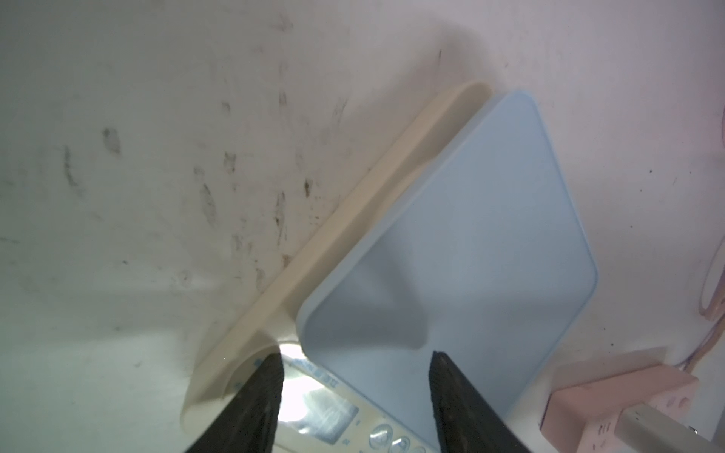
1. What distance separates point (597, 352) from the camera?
Approx. 23.0cm.
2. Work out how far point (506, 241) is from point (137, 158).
Approx. 14.1cm.
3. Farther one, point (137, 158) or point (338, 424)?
Point (338, 424).
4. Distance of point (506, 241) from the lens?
Approx. 10.9cm.
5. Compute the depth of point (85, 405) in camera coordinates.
Approx. 9.1cm.
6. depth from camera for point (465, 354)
Approx. 11.1cm.
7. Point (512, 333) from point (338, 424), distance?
Approx. 9.0cm.
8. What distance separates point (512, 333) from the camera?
Approx. 12.3cm.
